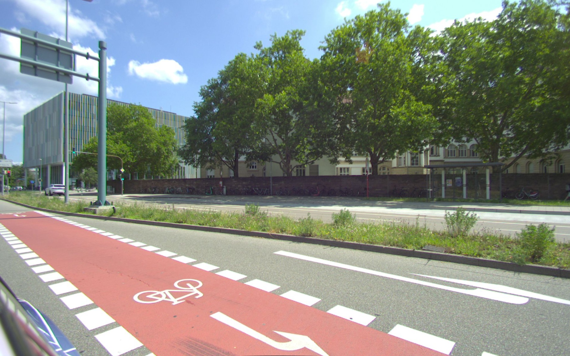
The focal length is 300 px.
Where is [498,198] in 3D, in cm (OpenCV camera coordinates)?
(1736, 170, 2365)

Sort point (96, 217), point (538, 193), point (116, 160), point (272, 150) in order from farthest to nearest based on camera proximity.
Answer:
point (116, 160)
point (272, 150)
point (538, 193)
point (96, 217)

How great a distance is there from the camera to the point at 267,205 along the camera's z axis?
970 inches

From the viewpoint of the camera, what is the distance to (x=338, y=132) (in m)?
32.4

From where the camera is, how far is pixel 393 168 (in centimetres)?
5745

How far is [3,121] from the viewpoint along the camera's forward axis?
128 feet

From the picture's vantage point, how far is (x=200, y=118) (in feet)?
123

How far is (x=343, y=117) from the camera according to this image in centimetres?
2860

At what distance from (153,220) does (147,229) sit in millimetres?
1241

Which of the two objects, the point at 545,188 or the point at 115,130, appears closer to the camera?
the point at 545,188

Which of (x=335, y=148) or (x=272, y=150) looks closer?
(x=335, y=148)

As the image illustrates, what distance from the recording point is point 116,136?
49484 millimetres

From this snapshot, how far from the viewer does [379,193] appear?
30.0 m

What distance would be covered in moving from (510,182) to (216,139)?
2990cm

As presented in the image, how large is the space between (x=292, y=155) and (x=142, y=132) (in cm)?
2807

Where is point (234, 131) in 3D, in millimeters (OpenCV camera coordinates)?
(-4869, -4678, 31268)

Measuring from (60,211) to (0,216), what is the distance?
2240 millimetres

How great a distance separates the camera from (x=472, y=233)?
6382 mm

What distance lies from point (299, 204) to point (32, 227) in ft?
58.0

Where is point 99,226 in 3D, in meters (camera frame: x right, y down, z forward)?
(-6.00, 1.60, 9.79)

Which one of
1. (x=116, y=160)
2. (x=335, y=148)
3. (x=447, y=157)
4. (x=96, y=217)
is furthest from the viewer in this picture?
(x=447, y=157)

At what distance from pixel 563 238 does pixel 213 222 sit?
7.86 m

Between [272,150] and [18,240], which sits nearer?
[18,240]
